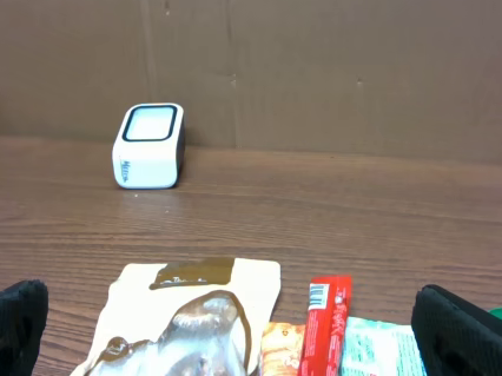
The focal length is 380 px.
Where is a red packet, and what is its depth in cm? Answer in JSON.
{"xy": [331, 287], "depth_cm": 29.6}
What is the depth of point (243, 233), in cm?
42.9
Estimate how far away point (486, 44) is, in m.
0.496
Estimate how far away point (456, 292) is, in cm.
33.4
